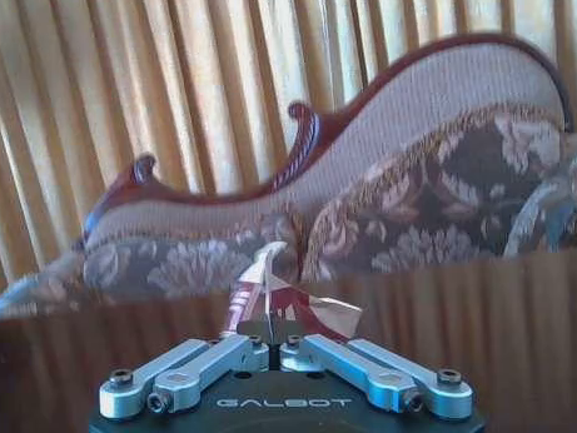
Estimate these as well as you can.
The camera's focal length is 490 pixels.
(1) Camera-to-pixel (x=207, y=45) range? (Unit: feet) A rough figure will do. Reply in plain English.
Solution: Pixel (x=207, y=45) sits about 7 ft away.
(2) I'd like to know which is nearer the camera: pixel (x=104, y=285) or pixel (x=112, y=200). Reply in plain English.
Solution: It looks like pixel (x=104, y=285) is nearer.
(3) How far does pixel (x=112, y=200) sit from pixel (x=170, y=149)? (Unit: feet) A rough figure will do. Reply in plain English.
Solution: ~2 ft
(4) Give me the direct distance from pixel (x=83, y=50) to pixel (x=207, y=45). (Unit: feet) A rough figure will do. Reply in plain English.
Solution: approx 2 ft
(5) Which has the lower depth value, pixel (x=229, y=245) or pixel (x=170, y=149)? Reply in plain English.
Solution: Pixel (x=229, y=245) is closer.
